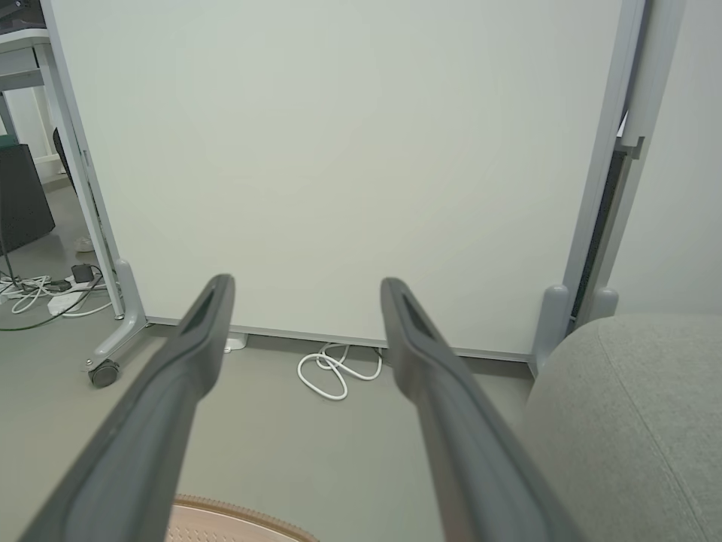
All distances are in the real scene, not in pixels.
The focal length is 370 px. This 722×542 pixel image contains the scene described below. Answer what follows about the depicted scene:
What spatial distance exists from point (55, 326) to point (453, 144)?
47.24 inches

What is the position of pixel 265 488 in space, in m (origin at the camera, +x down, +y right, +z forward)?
(0.365, -0.160, 0.596)

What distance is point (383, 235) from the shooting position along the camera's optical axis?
28.56 inches

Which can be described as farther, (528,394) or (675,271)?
(528,394)

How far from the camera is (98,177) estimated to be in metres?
0.750

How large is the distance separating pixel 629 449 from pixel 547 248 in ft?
1.444

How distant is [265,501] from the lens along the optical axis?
0.575 metres

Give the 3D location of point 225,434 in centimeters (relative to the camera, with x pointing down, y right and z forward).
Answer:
(32.0, -26.4, 68.6)

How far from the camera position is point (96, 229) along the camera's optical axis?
3.115ft

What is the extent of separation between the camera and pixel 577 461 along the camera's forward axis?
0.356 meters

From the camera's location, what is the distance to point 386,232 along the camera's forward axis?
2.368 ft

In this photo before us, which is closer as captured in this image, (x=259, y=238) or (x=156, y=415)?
(x=156, y=415)

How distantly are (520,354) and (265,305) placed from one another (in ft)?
1.829

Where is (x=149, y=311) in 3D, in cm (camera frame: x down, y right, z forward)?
(10.7, -55.8, 90.4)

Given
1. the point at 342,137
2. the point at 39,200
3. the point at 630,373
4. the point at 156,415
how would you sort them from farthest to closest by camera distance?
the point at 39,200, the point at 342,137, the point at 630,373, the point at 156,415

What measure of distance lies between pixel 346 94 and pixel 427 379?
631 millimetres

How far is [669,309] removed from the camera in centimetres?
71.6

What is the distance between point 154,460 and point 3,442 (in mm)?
951

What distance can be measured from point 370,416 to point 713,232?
66.2 cm

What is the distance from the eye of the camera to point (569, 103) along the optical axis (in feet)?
1.937

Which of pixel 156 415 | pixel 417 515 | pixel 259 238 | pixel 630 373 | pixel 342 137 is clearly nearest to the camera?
pixel 156 415

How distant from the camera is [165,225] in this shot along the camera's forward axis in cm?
78.0

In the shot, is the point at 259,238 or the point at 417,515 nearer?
the point at 417,515
